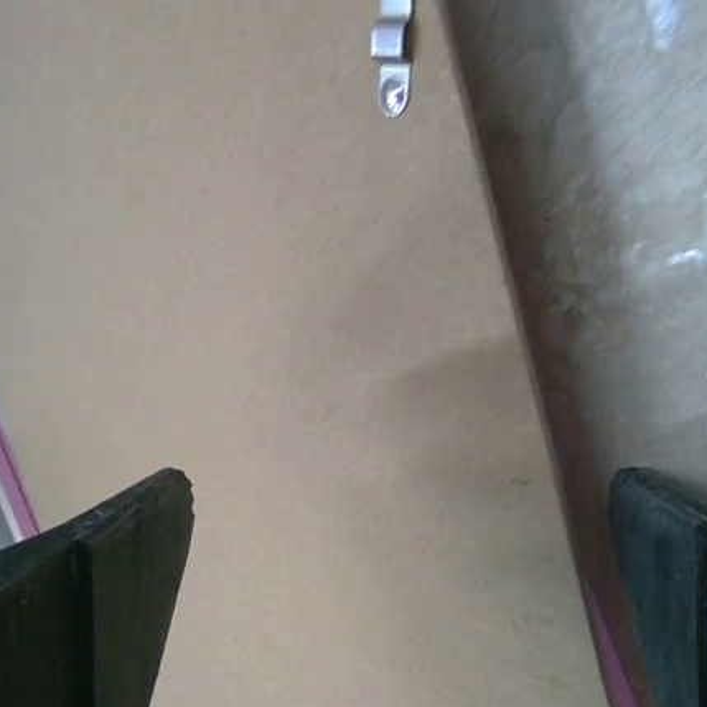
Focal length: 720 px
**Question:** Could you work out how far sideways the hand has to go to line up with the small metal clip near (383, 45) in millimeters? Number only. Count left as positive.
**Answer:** 3

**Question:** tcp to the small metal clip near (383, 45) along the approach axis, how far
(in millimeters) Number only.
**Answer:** 60

